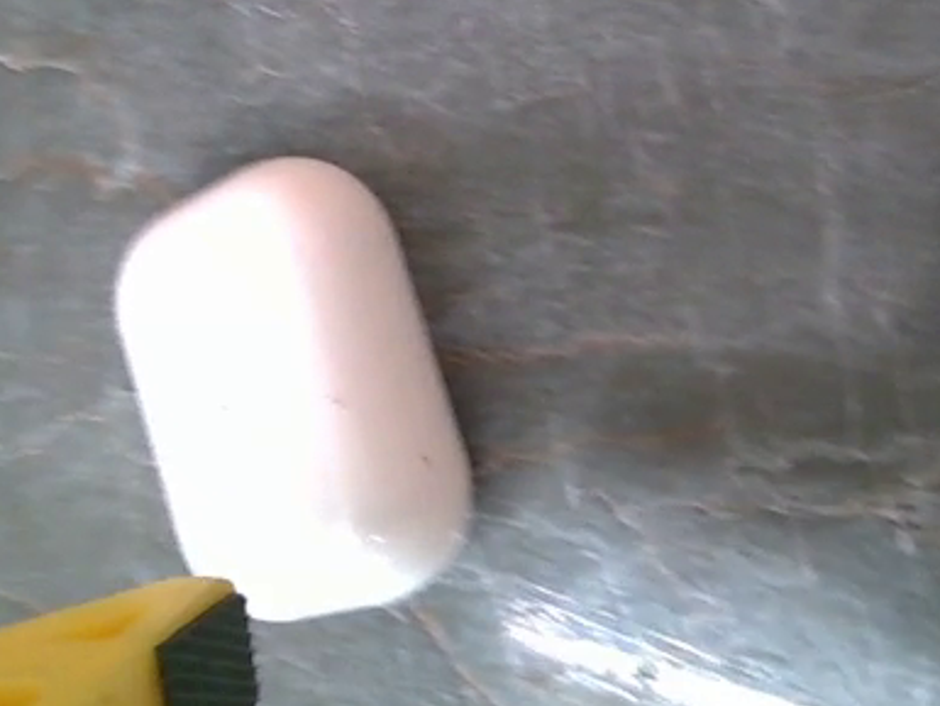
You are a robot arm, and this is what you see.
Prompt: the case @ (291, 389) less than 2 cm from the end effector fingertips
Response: No

